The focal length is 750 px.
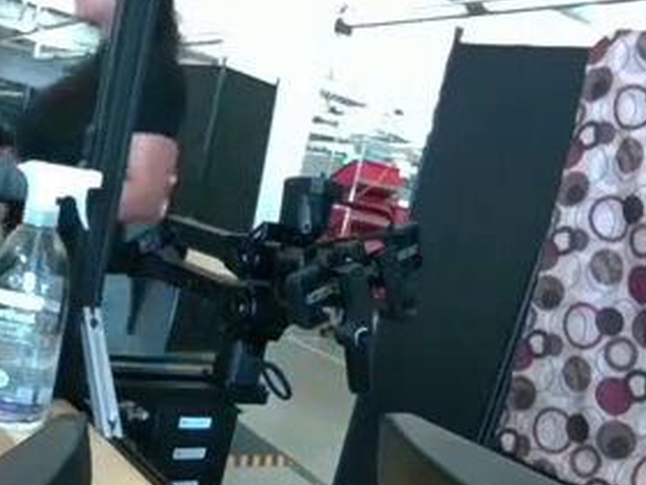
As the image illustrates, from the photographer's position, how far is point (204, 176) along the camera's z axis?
4.217 m

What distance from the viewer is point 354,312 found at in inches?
33.62

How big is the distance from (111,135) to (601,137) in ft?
6.458

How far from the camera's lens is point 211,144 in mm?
4255

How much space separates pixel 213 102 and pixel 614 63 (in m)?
2.345

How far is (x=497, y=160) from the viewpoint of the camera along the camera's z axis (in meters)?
2.670

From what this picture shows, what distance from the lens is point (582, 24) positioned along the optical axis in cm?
418.9

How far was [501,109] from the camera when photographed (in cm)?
268.9

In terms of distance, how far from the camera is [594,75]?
247.0cm

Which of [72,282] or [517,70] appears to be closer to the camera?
[72,282]

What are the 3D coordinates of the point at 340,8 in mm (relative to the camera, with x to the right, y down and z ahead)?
(83, -1598, 5431)

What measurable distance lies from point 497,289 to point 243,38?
3161mm

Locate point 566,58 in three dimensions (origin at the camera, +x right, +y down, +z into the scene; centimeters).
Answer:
(72.8, -55.8, 257.0)

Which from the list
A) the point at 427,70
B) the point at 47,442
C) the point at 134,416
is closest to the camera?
the point at 47,442

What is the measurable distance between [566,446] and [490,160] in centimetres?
95.3

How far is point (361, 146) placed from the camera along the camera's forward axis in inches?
206.84

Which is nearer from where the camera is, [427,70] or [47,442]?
[47,442]

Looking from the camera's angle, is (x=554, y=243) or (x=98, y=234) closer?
(x=98, y=234)

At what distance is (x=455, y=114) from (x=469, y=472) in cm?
279.8

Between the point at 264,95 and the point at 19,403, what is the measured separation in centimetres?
411.3

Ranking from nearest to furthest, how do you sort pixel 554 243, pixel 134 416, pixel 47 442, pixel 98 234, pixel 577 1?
pixel 47 442 < pixel 98 234 < pixel 134 416 < pixel 554 243 < pixel 577 1

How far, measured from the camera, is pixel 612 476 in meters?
2.282

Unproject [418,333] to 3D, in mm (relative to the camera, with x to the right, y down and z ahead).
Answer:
(330, 334, 2805)
